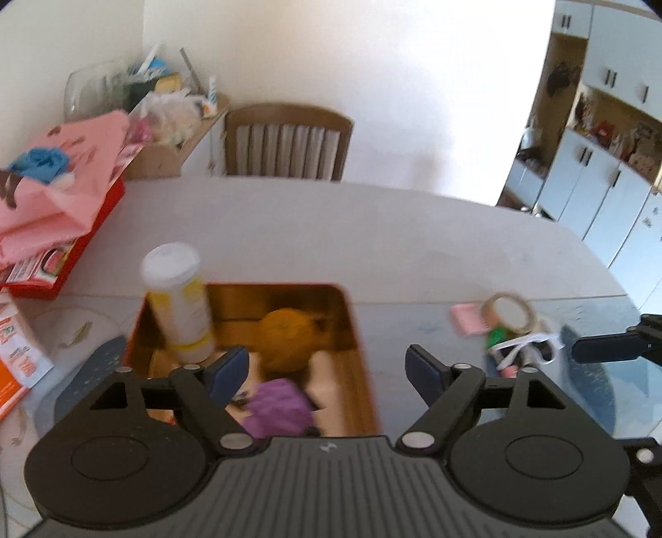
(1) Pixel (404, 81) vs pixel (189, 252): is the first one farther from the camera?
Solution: yep
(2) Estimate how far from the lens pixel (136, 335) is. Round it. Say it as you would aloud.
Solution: twenty-one centimetres
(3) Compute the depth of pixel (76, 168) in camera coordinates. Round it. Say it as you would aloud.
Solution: twenty-eight centimetres
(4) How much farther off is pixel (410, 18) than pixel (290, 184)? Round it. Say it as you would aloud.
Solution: twenty-five centimetres
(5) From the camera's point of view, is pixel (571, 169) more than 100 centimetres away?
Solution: yep
